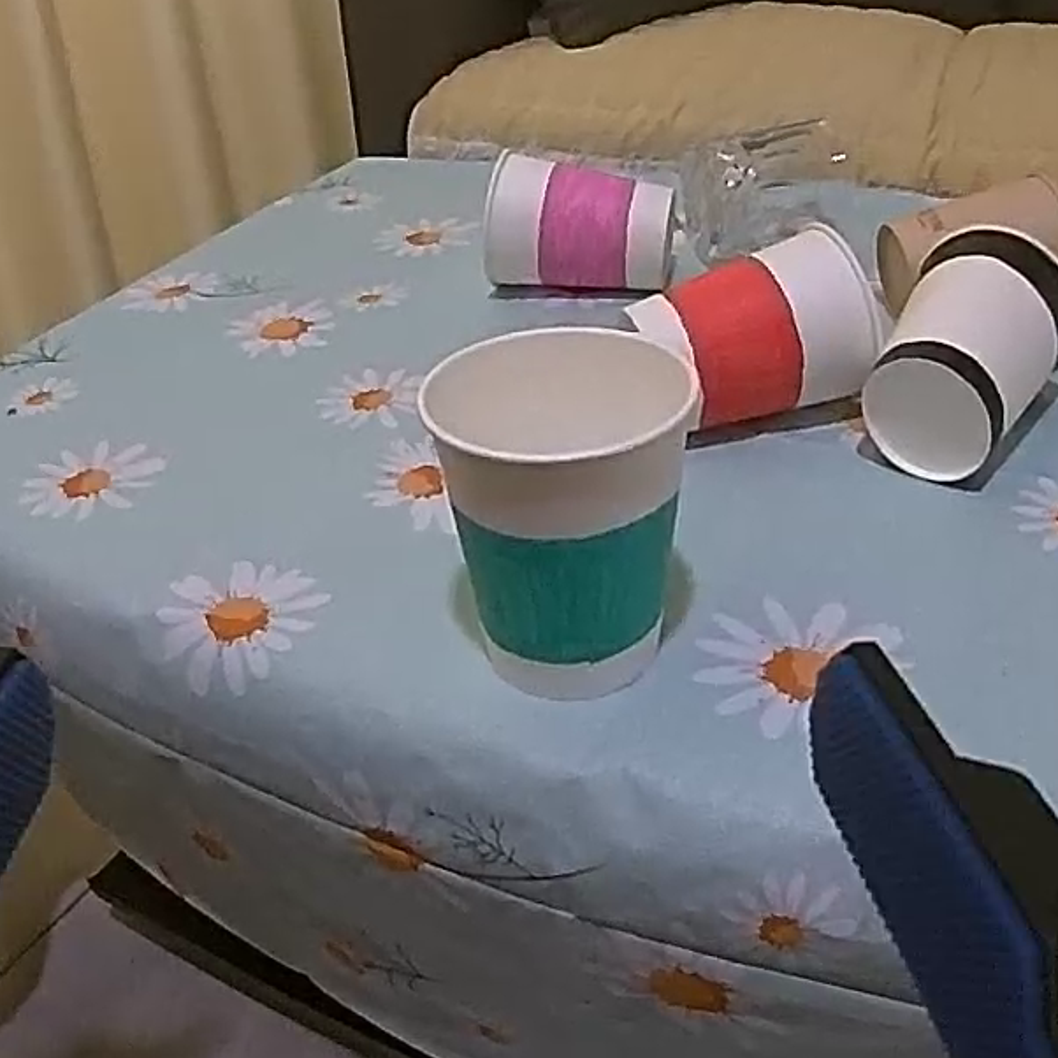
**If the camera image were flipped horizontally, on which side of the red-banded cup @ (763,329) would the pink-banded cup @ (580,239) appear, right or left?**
right

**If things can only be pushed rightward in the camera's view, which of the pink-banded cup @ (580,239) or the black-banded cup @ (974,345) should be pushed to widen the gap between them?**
the black-banded cup

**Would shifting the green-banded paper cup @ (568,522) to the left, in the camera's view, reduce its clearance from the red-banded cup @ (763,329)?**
no

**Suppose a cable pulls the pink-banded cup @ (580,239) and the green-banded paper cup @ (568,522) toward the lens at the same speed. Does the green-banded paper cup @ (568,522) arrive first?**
yes

